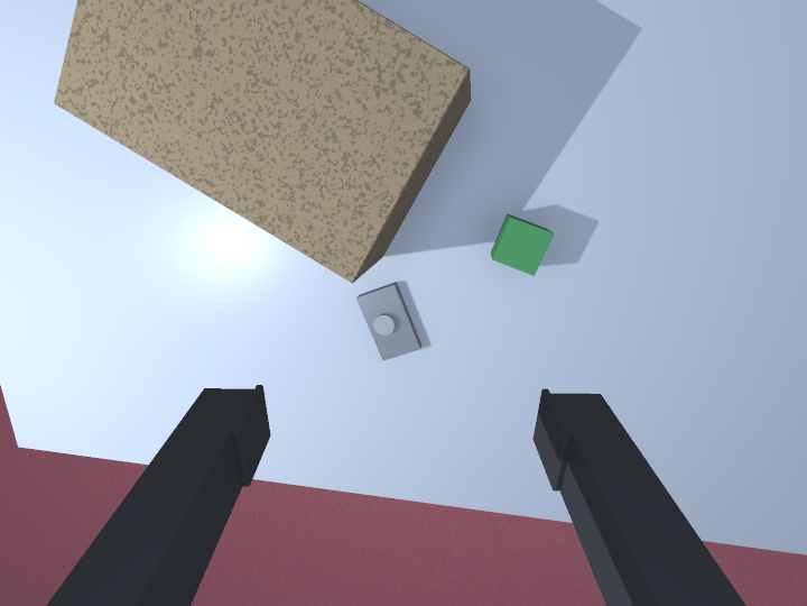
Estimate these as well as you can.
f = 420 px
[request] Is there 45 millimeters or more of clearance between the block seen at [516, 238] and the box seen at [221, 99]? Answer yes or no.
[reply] yes
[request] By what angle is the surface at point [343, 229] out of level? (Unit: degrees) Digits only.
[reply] 0
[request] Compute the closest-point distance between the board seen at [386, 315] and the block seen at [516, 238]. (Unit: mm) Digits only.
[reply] 95
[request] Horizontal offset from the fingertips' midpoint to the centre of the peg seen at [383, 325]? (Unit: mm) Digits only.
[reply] 110
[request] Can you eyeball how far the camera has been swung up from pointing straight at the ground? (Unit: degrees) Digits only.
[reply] 19
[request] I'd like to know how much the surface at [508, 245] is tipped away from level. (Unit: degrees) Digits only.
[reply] 0
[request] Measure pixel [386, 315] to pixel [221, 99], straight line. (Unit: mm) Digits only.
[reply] 223
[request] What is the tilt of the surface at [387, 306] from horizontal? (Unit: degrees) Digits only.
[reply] 0
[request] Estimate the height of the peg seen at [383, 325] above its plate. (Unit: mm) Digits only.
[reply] 6
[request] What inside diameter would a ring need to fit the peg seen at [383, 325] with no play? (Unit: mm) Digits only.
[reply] 21
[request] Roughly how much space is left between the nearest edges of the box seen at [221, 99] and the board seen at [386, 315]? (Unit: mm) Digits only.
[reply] 27
